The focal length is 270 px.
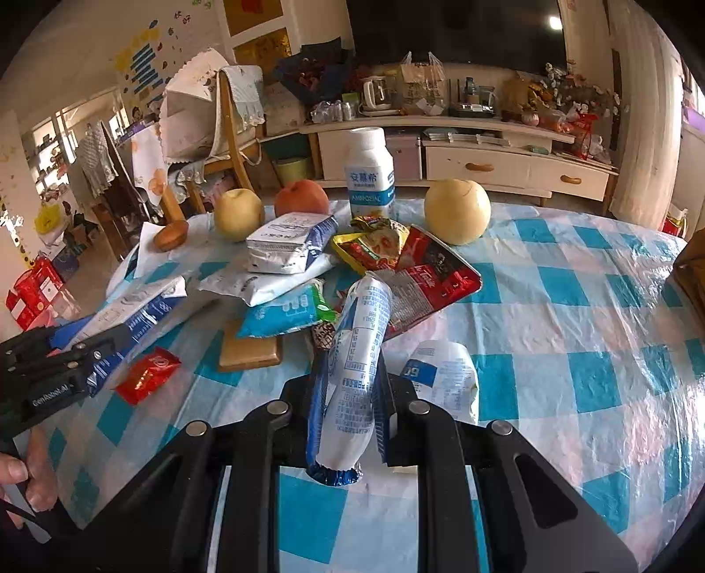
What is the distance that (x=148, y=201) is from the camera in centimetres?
115.4

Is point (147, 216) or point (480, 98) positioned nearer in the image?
point (480, 98)

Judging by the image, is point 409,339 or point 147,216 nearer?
point 409,339

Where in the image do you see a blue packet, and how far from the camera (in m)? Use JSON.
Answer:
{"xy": [287, 313], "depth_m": 0.200}

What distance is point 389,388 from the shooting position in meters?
0.088

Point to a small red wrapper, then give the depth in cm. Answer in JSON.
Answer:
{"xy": [148, 375], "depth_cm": 19.5}

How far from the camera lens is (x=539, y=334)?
194mm

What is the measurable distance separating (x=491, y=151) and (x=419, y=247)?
1.222m

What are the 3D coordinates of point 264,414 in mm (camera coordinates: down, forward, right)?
(38, 72, -25)

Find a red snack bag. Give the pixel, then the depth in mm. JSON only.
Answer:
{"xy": [432, 278], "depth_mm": 219}

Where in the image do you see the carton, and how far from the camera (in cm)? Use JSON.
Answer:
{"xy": [132, 309], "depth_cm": 16.3}

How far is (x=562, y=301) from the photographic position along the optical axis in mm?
212

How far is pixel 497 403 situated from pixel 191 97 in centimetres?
160.1

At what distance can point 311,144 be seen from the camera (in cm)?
132.9

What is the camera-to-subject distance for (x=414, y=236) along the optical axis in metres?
0.236

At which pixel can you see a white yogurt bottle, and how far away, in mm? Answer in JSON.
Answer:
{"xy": [369, 176], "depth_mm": 273}

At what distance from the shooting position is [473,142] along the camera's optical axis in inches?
43.46

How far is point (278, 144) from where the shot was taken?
4.616 feet

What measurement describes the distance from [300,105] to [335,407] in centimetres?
163.2

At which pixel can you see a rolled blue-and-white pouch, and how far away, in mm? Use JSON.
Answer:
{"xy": [359, 335], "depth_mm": 105}

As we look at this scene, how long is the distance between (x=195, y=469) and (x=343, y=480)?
0.066m

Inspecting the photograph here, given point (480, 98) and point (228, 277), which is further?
point (480, 98)

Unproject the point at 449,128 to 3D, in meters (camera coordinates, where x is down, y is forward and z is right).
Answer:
(-0.810, 1.129, 0.510)
